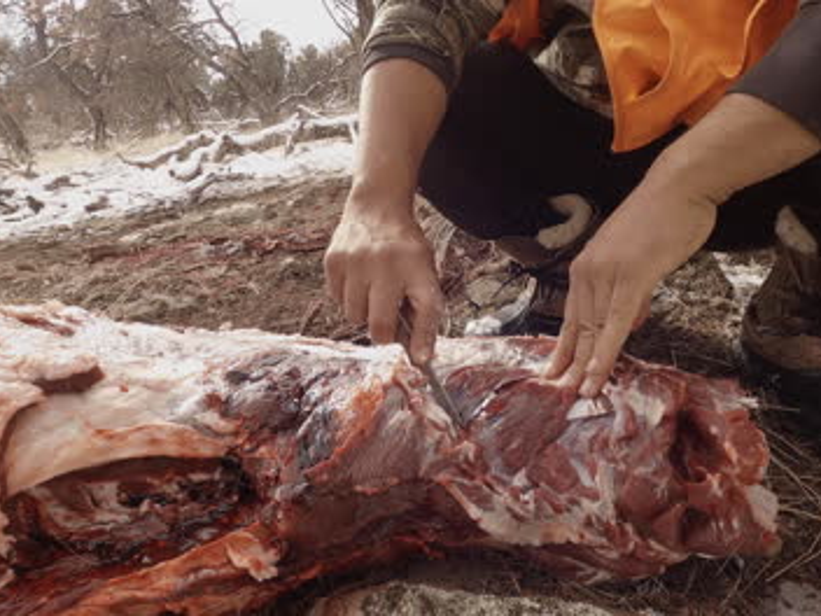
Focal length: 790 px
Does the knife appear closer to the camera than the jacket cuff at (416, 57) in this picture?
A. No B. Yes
B.

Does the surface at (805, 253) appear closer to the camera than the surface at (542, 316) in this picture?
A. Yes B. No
A.

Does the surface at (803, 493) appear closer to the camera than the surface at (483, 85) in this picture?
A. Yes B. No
A.

